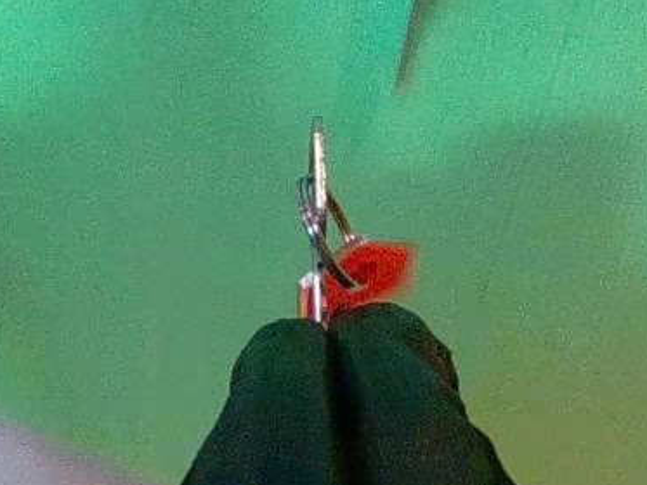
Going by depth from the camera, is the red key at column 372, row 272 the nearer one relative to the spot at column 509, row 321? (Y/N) Y.
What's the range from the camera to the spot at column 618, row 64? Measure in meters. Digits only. 0.184
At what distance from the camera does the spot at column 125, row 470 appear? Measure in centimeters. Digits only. 33.3
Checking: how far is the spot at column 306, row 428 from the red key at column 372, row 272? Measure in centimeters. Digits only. 4.7
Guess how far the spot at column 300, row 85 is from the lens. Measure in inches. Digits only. 8.3
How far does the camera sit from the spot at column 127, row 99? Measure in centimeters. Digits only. 23.0
